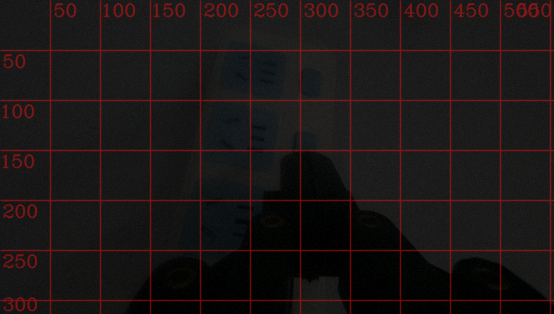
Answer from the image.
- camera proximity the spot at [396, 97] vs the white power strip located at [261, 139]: the white power strip located at [261, 139]
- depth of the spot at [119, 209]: 0.15 m
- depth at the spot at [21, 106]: 0.16 m
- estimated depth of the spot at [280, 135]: 0.15 m
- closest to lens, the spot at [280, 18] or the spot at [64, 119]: the spot at [64, 119]
